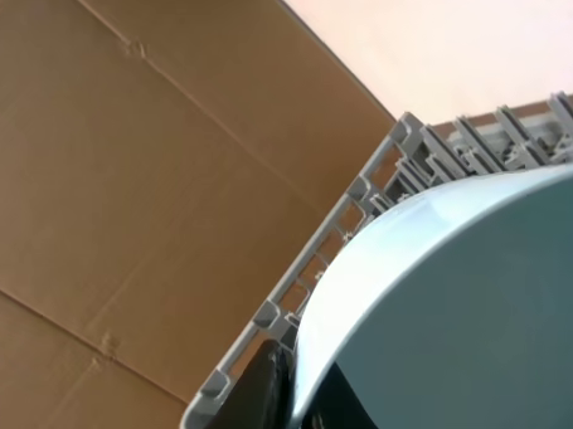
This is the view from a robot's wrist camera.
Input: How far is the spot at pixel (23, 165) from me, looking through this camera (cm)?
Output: Roughly 54.5 cm.
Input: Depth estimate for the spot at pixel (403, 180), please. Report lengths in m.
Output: Roughly 0.520 m.
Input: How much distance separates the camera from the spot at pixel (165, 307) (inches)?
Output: Roughly 24.4 in.
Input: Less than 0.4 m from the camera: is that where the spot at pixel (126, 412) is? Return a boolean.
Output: False
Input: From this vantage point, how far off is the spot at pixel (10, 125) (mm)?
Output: Roughly 538 mm.
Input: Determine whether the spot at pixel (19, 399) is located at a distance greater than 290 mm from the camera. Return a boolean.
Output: True
